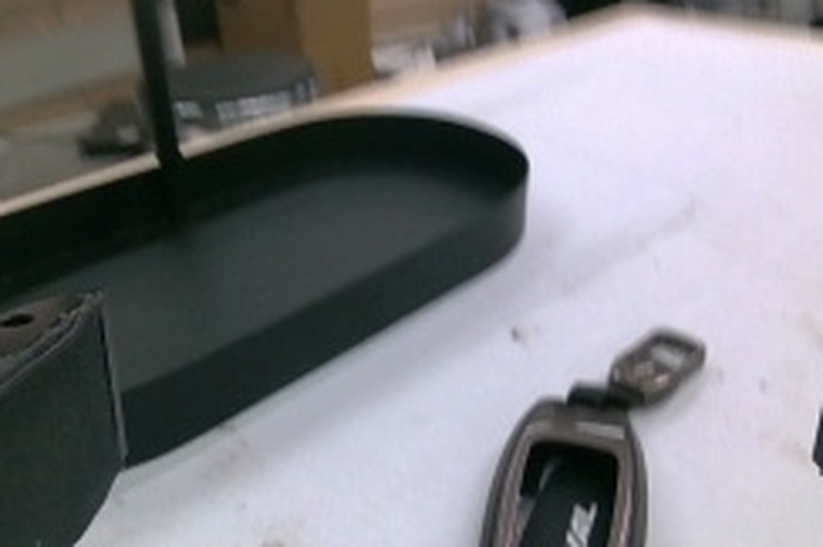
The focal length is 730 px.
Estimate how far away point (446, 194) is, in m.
0.401
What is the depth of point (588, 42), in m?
0.761
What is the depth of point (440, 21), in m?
3.120
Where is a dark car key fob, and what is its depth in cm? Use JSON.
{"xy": [564, 518], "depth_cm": 20.0}
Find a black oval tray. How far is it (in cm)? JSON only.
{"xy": [322, 221], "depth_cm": 38.1}
